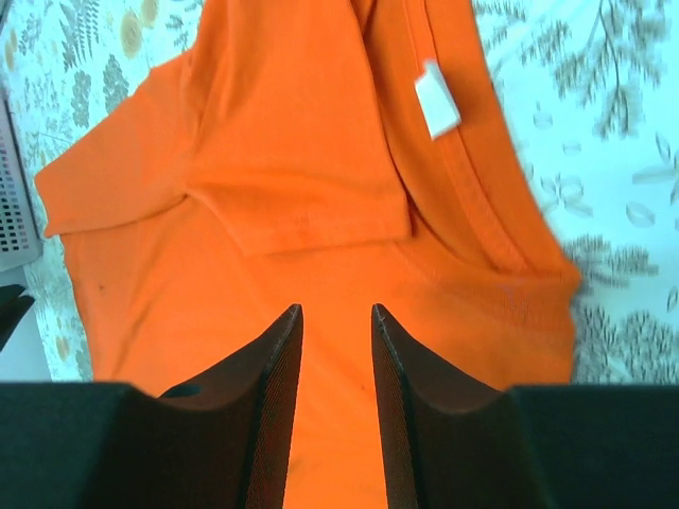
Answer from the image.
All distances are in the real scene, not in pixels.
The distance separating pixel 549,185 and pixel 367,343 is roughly 0.127 metres.
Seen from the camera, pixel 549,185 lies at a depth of 0.164 metres.
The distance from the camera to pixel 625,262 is 0.151 metres.
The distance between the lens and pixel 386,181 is 0.200 metres.
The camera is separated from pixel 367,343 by 0.239 metres.
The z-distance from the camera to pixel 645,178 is 0.143 metres.
